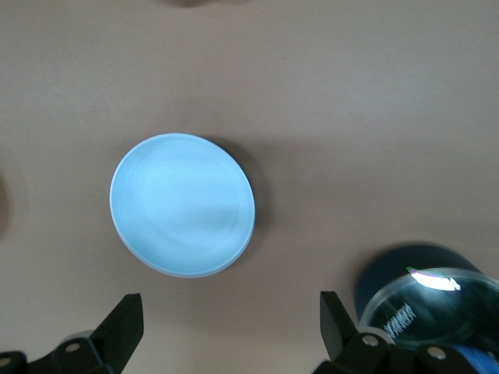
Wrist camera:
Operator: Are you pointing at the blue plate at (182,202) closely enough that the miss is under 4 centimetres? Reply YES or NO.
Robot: NO
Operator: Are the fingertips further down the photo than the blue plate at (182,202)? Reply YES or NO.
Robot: YES
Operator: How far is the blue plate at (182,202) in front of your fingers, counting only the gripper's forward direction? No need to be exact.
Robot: 26 centimetres
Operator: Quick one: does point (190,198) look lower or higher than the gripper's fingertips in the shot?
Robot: higher
